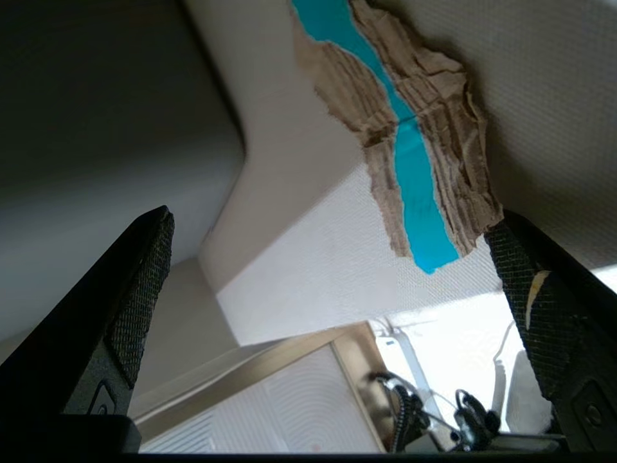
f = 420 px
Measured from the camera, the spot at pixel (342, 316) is 10 inches away.
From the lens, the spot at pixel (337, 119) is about 8 inches away.
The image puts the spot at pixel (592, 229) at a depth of 5 inches.
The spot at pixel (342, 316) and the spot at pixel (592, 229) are 6 inches apart.
